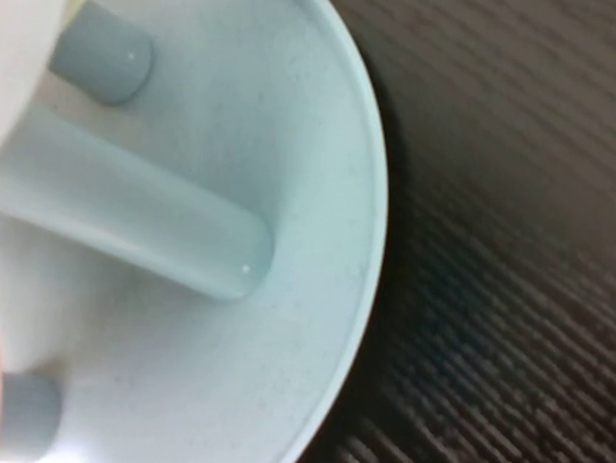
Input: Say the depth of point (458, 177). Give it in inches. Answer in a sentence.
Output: Relative to the camera, point (458, 177) sits at a depth of 8.1 inches.
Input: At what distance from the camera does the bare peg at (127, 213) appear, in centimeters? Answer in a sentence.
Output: The bare peg at (127, 213) appears at a camera distance of 17.6 centimeters.
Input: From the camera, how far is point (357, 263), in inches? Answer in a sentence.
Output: The distance between the lens and point (357, 263) is 8.0 inches.
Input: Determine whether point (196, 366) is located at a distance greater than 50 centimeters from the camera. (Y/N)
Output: N
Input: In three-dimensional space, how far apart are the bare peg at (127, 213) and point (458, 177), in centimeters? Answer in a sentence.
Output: The actual distance between the bare peg at (127, 213) and point (458, 177) is close to 8.0 centimeters.
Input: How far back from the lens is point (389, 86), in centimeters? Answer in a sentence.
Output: Point (389, 86) has a depth from the camera of 21.9 centimeters.
